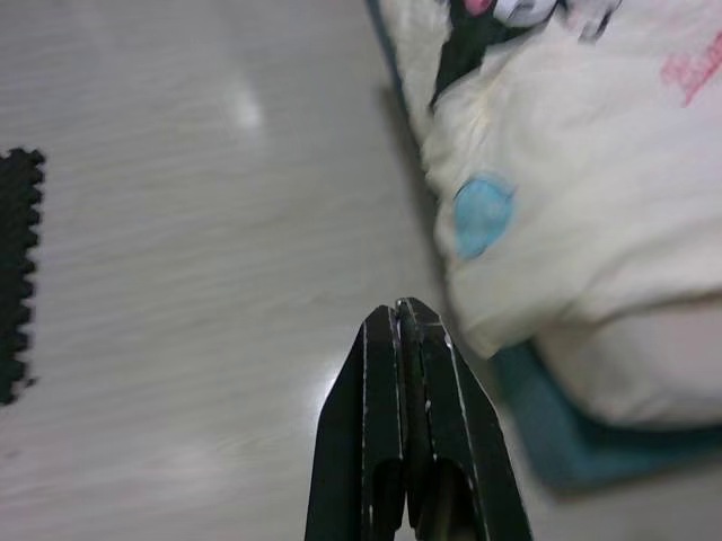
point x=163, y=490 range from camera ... 31 inches
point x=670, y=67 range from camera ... 19 inches
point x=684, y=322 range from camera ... 16 inches
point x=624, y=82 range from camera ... 19 inches
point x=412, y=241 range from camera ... 37 inches
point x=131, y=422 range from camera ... 32 inches
